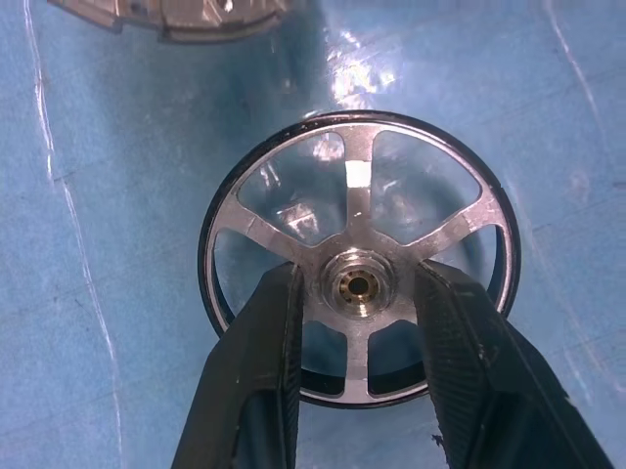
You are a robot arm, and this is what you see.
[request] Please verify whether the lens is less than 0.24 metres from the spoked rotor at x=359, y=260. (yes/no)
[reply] Yes
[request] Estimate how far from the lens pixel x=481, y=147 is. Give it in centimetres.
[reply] Approximately 12.2 centimetres
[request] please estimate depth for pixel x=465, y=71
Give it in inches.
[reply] Approximately 4.8 inches
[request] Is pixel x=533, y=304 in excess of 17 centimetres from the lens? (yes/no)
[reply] No
